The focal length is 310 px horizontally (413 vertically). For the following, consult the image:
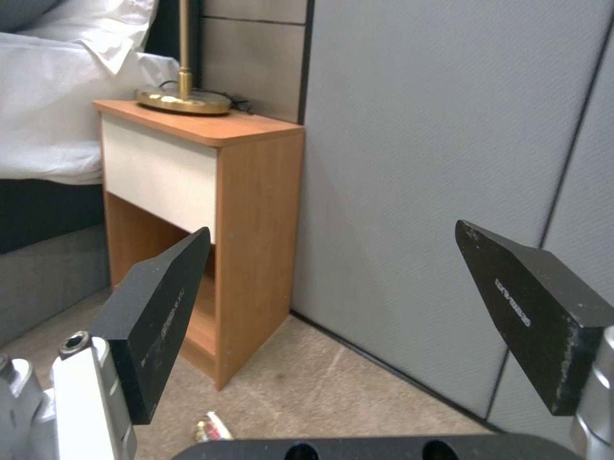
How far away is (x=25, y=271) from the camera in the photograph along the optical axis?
766 mm

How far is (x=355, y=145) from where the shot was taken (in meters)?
0.70

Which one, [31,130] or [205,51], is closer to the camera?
[31,130]

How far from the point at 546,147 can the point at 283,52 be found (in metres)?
0.54

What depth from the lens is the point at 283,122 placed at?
2.455 feet

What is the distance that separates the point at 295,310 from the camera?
993 mm

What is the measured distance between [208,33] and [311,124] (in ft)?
1.13

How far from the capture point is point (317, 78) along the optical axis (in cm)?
69.3

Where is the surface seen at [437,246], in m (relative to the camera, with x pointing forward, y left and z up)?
(0.685, -0.284, -0.031)

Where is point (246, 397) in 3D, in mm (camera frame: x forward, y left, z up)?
(756, 153, -312)

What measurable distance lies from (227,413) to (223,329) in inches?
5.90

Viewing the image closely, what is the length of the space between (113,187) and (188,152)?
0.26 meters

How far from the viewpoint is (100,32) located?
657 millimetres

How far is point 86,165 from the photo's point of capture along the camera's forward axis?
0.67 meters

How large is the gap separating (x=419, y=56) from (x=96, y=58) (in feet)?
2.16

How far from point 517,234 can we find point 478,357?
0.26 m

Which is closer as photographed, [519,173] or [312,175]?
[519,173]

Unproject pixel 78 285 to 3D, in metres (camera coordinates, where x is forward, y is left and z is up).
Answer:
(0.898, 0.675, -0.127)

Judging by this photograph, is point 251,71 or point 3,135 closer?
point 3,135

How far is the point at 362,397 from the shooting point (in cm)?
78.5

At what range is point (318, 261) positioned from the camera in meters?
0.90
